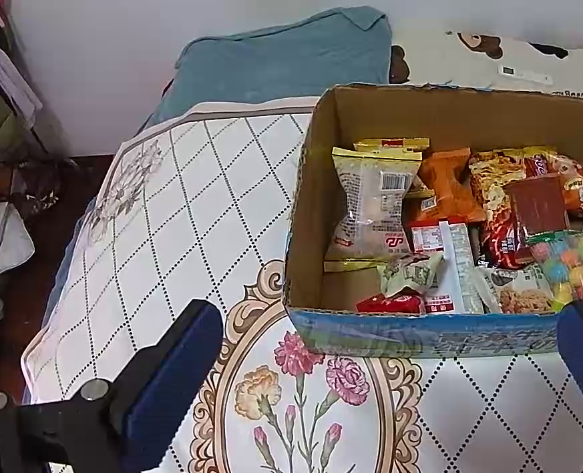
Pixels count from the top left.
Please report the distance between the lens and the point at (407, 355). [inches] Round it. The depth is 13in.
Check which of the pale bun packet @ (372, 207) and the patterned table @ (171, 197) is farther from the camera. The patterned table is deeper.
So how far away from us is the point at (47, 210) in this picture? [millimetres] Roughly 1779mm.
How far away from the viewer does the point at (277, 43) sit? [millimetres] Around 1180mm.
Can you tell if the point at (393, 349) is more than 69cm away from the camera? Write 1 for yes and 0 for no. 0
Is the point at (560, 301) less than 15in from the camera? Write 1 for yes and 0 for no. 1
